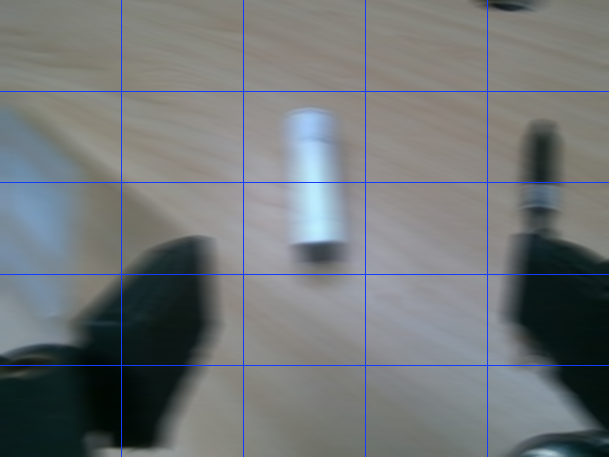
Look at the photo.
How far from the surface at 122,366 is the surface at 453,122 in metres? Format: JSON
{"answer_m": 0.237}
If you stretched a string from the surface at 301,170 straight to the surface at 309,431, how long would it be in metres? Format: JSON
{"answer_m": 0.120}
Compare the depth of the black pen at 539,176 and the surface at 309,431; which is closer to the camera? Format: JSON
{"answer": "surface at 309,431"}
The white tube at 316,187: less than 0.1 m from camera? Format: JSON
{"answer": false}
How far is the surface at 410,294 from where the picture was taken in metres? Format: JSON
{"answer_m": 0.187}
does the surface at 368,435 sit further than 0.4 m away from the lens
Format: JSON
{"answer": false}
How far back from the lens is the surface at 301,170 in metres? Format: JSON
{"answer_m": 0.211}
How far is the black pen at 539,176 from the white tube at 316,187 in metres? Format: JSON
{"answer_m": 0.117}
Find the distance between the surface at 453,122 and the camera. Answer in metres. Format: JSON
{"answer_m": 0.251}
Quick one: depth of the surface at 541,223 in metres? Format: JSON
{"answer_m": 0.195}
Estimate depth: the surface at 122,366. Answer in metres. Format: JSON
{"answer_m": 0.066}
